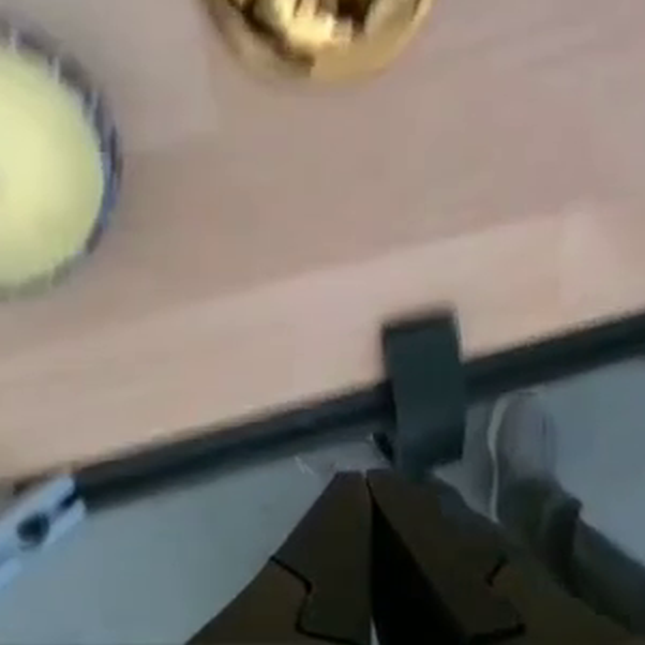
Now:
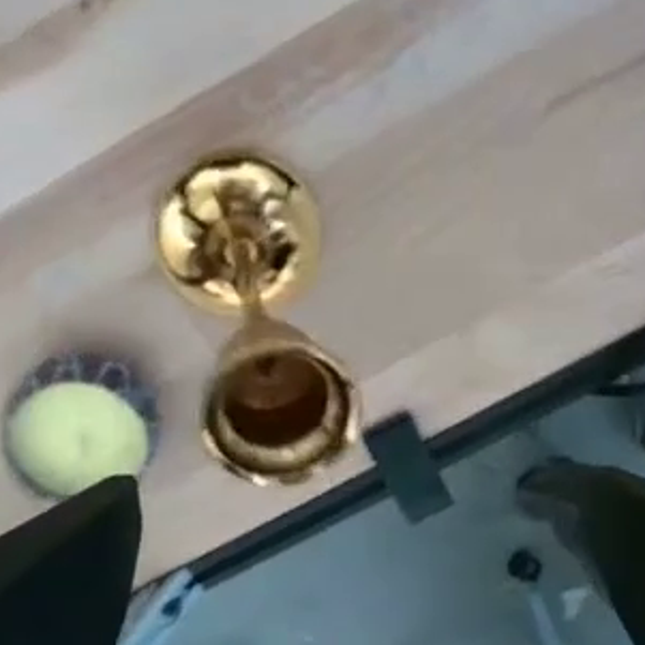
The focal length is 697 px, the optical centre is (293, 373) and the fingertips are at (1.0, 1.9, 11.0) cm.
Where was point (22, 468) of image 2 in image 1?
out of view
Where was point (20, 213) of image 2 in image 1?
out of view
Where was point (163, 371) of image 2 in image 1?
[138, 137]
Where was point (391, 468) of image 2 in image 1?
[408, 387]
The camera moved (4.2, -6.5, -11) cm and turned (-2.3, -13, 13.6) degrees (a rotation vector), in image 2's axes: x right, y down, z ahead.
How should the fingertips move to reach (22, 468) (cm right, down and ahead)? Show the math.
Same point in image 1: out of view, so can't triangulate
Estimated depth: about 27.9 cm
Right of the camera = (x - centre x) * depth / focal length = (22 - 293) * 27.9 / 697 = -10.8 cm
Down from the camera = (y - centre y) * depth / focal length = (468 - 373) * 27.9 / 697 = 3.8 cm
Offset = (right, down, depth) - fingertips = (-10.8, 3.8, 27.9) - (1.0, 1.9, 11.0) = (-11.8, 1.9, 16.9) cm
Would the fingertips close on that exact spot? no
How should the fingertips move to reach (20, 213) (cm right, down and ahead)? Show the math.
Same point in image 1: out of view, so can't triangulate
Estimated depth: about 27.0 cm
Right of the camera = (x - centre x) * depth / focal length = (20 - 293) * 27.0 / 697 = -10.6 cm
Down from the camera = (y - centre y) * depth / focal length = (213 - 373) * 27.0 / 697 = -6.2 cm
Offset = (right, down, depth) - fingertips = (-10.6, -6.2, 27.0) - (1.0, 1.9, 11.0) = (-11.6, -8.1, 16.0) cm
Would the fingertips close on that exact spot? no
